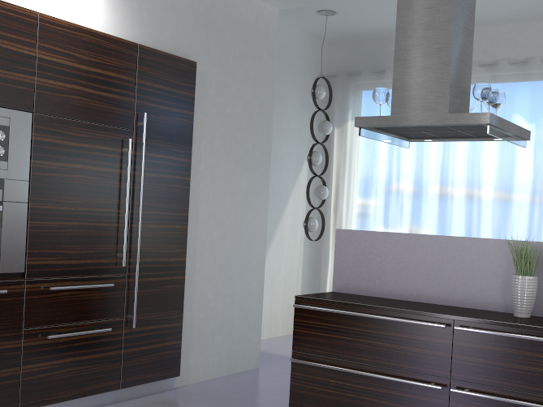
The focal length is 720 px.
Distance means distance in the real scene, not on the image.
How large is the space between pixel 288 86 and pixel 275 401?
13.1 feet

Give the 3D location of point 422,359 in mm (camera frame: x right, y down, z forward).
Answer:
(881, 912, 4134)

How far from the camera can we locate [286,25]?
8.06 meters

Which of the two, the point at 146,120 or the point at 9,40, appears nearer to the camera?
the point at 9,40

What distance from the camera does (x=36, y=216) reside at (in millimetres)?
4431

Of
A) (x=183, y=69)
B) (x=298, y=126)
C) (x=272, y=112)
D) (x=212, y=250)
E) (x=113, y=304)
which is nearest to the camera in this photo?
(x=113, y=304)

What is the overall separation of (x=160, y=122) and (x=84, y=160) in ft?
2.43

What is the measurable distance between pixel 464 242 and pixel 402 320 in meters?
0.72

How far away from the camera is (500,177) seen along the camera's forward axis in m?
7.33

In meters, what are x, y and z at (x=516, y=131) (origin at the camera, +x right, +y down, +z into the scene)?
(1.72, -0.50, 4.99)

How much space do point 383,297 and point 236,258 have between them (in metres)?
1.67

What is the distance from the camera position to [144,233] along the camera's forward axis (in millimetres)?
5156

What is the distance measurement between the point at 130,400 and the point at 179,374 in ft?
1.60

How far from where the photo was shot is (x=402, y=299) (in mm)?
4740

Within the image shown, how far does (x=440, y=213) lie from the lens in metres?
7.70

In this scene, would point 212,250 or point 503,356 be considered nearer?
point 503,356

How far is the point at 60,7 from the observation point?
461 centimetres

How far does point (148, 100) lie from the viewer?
5149mm

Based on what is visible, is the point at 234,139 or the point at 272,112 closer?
the point at 234,139

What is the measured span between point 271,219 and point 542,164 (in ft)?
9.52

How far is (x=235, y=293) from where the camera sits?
6109mm

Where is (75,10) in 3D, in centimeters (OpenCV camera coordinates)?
(-124, -122, 470)

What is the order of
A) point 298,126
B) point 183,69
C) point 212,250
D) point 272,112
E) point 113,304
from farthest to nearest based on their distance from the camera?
point 298,126, point 272,112, point 212,250, point 183,69, point 113,304
